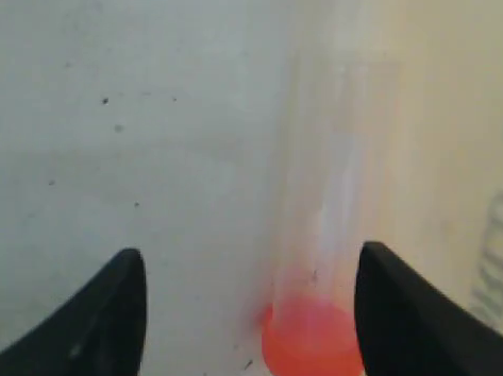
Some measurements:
> For the orange-red cap located at (311, 342), what's the left/right correction for the gripper? Give it in centimetres. Return JSON. Use signs: + is right.
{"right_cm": 2}
> How far past the fingertips, in the pointing direction, is the orange-red cap located at (311, 342)? Give it in centimetres. Return JSON.
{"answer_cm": 3}
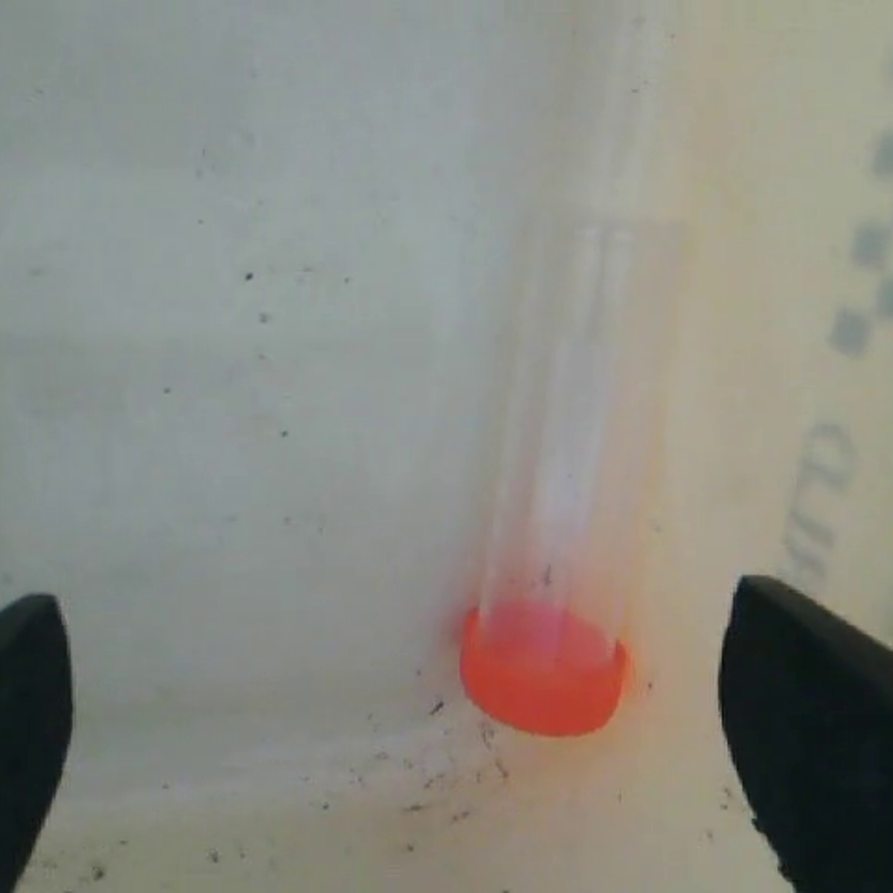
> For the orange-capped tube located at (549, 672), what's the left/right correction for the gripper? Give it in centimetres. Return JSON. Count right as positive.
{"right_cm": 3}
> How far past the fingertips, in the pointing direction, is the orange-capped tube located at (549, 672)? Give it in centimetres. Return JSON.
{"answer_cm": 6}
